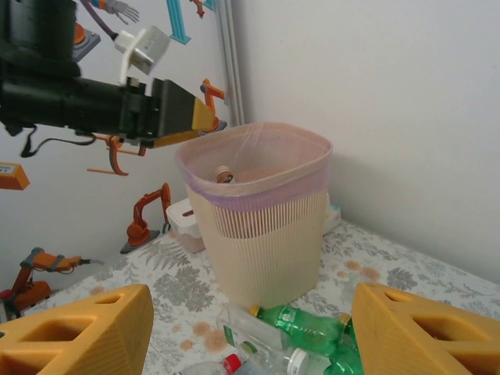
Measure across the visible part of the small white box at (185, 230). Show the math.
Physical span ≈ 14.1 cm
Edge pixels: (176, 202), (193, 252)
Span in pixels = sqrt((193 - 176)^2 + (252 - 202)^2) = 53 px
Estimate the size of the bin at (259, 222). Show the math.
Physical span ≈ 36.5 cm
Edge pixels: (244, 125), (302, 294)
Span in pixels = sqrt((302 - 244)^2 + (294 - 125)^2) = 179 px
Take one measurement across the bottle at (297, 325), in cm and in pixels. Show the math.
Physical span ≈ 5.7 cm
Edge pixels: (295, 345), (300, 309)
Span in pixels = sqrt((300 - 295)^2 + (345 - 309)^2) = 36 px
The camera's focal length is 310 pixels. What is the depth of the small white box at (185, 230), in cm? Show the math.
Distance from the camera = focal length * physical span / span in pixels = 310 * 14.1 / 53 = 82.5 cm
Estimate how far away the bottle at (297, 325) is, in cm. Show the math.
Distance from the camera = focal length * physical span / span in pixels = 310 * 5.7 / 36 = 49.1 cm
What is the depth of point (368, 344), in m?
0.083
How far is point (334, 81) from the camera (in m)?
0.739
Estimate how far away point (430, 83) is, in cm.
58.5
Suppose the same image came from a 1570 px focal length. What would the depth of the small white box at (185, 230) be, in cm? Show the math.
Distance from the camera = focal length * physical span / span in pixels = 1570 * 14.1 / 53 = 417.7 cm
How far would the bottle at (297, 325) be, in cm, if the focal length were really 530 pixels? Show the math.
Distance from the camera = focal length * physical span / span in pixels = 530 * 5.7 / 36 = 83.9 cm
